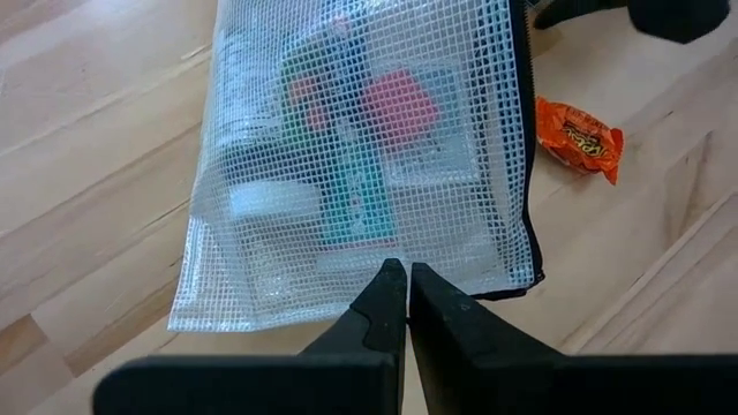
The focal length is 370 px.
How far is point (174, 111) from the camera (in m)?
0.244
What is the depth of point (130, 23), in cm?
24.8
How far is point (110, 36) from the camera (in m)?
0.245
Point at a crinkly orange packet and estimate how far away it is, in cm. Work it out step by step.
Location: (580, 140)
Opposite edges: (564, 163), (589, 114)
Apparent size = √((589 - 564)² + (163 - 114)²) = 55 px
Real size ≈ 4.4 cm
Distance = focal length × real size / apparent size = 370 × 4.4 / 55 = 29.6 cm
